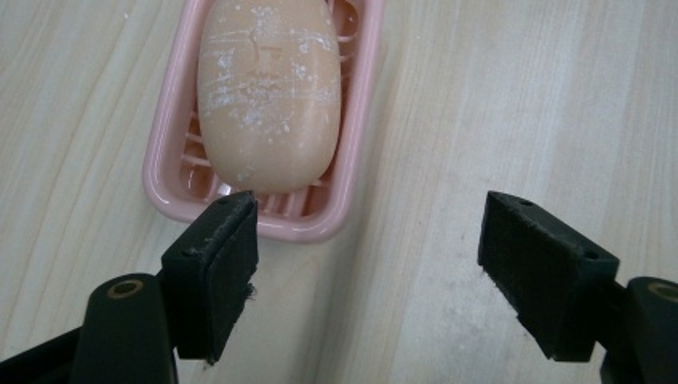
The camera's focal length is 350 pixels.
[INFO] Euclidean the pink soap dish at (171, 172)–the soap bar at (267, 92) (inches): 2.2
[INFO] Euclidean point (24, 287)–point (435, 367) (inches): 7.8
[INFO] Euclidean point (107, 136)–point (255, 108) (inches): 3.9
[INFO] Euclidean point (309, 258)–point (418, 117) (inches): 3.5
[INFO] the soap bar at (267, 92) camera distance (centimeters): 12.9
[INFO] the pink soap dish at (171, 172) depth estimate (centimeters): 14.5
